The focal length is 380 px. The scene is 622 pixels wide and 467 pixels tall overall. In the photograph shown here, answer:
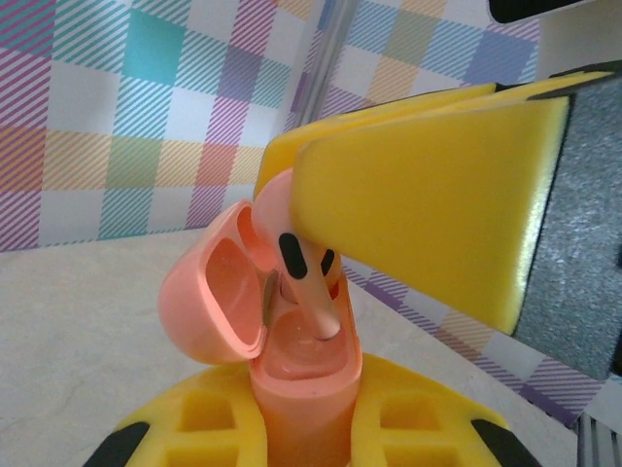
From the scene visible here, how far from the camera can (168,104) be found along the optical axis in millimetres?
614

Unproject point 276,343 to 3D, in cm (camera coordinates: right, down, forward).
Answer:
(-0.6, 2.1, 7.4)

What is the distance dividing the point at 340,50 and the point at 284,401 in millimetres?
874

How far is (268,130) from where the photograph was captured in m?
0.831

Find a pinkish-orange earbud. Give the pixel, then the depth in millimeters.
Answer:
(309, 281), 68 millimeters

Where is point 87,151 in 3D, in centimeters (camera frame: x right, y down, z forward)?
(-31.5, -12.1, 54.8)

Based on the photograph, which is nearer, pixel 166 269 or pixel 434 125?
pixel 434 125

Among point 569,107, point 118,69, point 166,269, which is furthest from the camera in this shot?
point 166,269

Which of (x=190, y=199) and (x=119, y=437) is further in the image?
(x=190, y=199)

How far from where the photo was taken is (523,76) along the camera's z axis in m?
0.642

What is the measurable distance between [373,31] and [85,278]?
702mm

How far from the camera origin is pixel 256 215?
0.069 meters

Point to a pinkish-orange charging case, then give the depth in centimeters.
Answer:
[306,385], 6.4 centimeters

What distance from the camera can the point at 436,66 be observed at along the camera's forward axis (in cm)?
72.0

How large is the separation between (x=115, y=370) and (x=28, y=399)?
7.7 cm

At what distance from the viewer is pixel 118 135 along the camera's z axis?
57.3 cm

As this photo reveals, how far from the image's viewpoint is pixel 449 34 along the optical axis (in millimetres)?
701

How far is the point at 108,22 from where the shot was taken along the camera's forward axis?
492mm

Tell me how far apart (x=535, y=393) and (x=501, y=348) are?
91 mm
